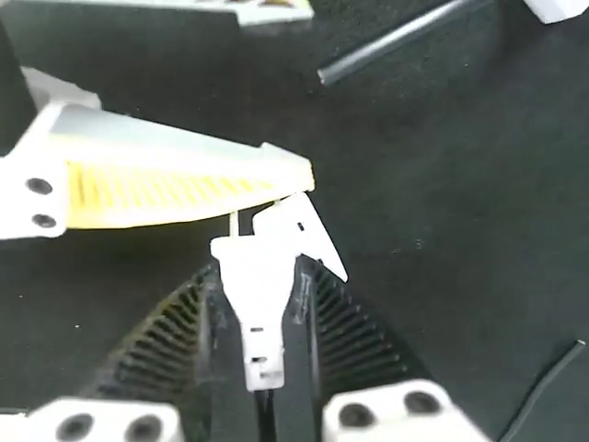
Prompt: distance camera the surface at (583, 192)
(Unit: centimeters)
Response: about 21.8cm

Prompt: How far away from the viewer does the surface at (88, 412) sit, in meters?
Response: about 0.073m

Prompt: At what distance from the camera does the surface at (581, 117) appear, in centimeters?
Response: about 20.6cm

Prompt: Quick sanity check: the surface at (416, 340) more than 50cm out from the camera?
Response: no

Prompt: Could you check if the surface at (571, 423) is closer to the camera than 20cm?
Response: no

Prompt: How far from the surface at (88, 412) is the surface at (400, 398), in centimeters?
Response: about 5.6cm

